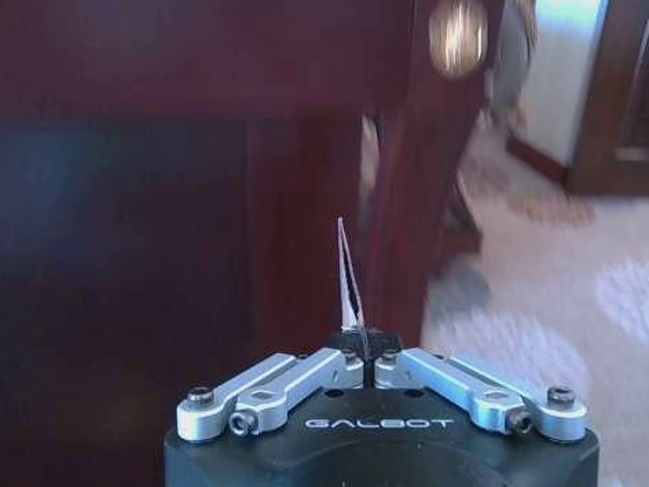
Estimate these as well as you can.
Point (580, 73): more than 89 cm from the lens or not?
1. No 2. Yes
2
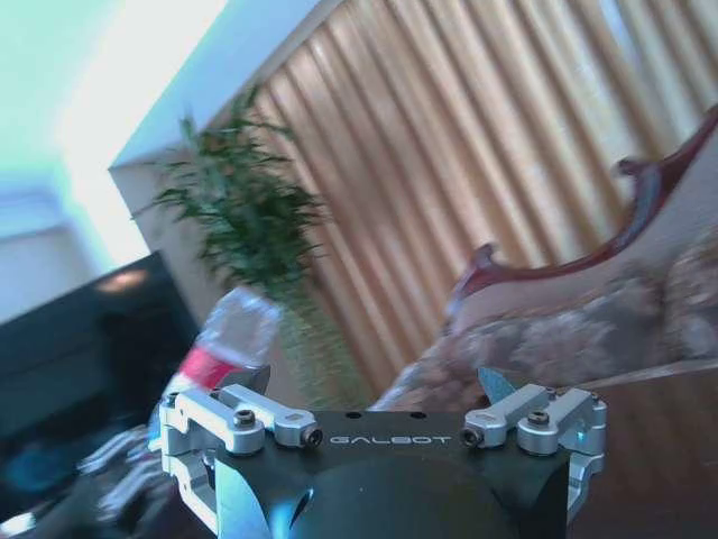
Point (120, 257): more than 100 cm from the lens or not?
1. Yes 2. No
1
